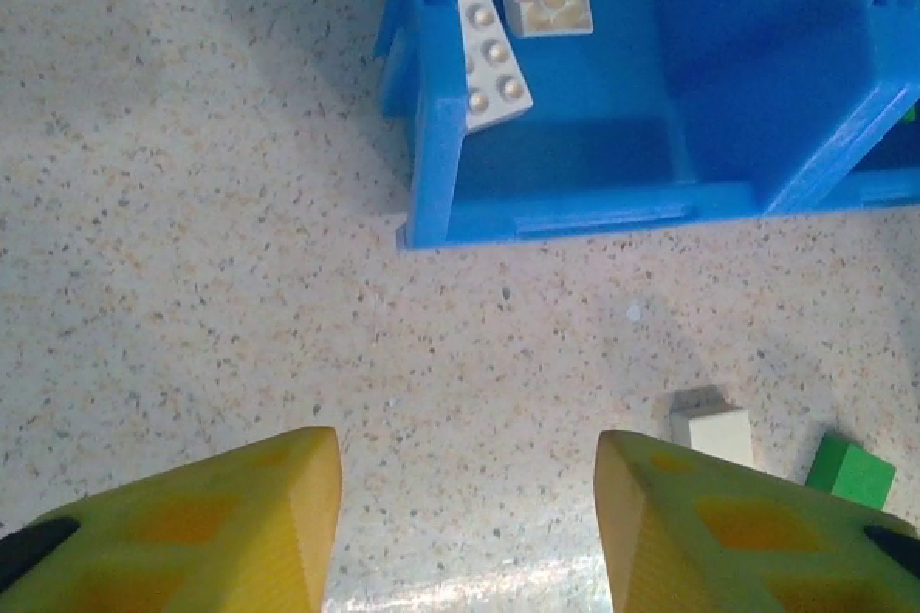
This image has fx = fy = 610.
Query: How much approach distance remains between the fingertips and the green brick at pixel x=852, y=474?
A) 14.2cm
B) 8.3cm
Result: A
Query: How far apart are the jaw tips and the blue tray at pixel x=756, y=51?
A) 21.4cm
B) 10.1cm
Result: A
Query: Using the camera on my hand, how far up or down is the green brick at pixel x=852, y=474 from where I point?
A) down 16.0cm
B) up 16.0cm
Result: A
